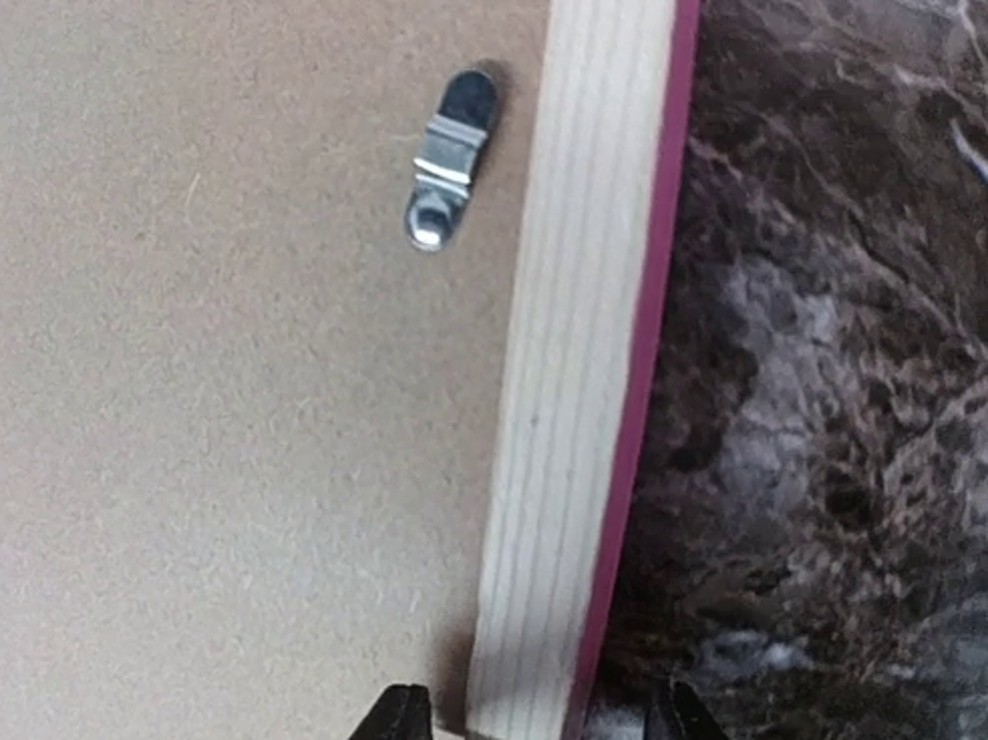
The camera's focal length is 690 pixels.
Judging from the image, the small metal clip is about 2.6 cm long.
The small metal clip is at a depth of 8.8 cm.
